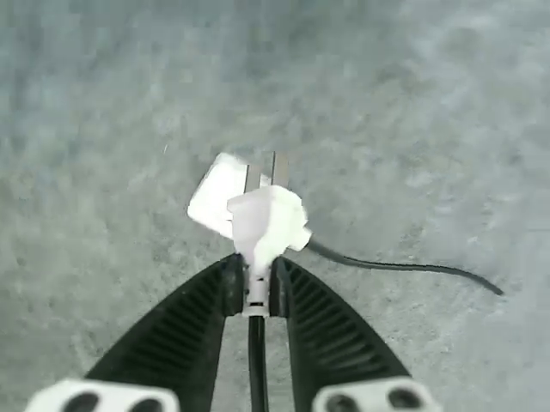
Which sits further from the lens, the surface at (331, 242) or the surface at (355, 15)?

surface at (331, 242)

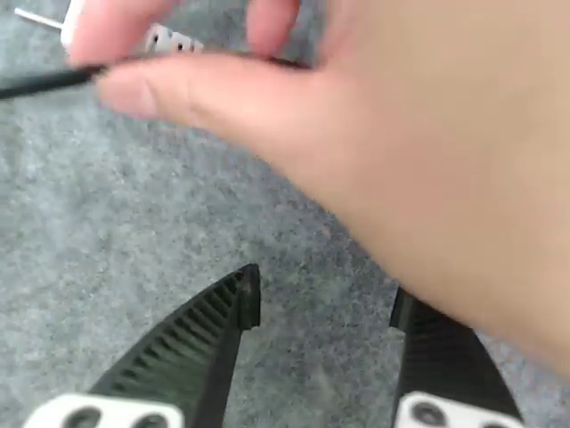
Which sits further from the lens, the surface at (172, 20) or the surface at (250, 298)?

surface at (172, 20)

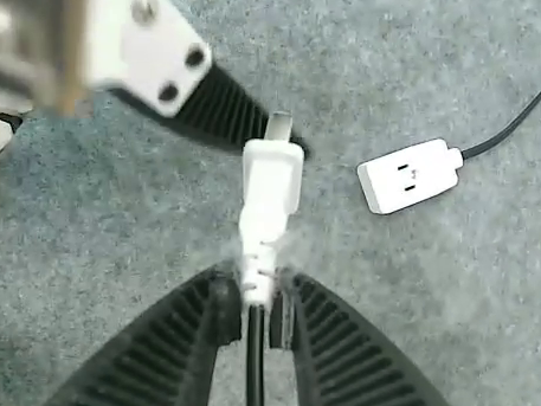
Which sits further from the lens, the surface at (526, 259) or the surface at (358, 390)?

surface at (526, 259)

